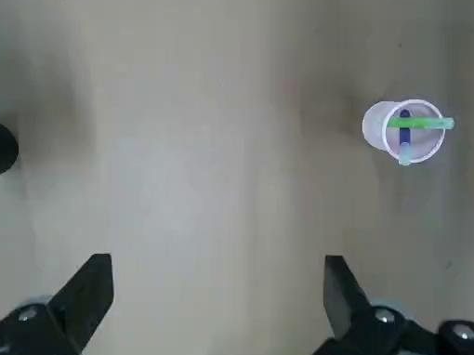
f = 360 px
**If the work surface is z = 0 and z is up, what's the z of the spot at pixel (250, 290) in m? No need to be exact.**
It's 0.00 metres up.

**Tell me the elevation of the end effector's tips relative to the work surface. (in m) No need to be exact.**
The tips are 0.45 metres up.

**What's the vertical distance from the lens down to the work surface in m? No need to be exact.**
It's 0.60 metres up.

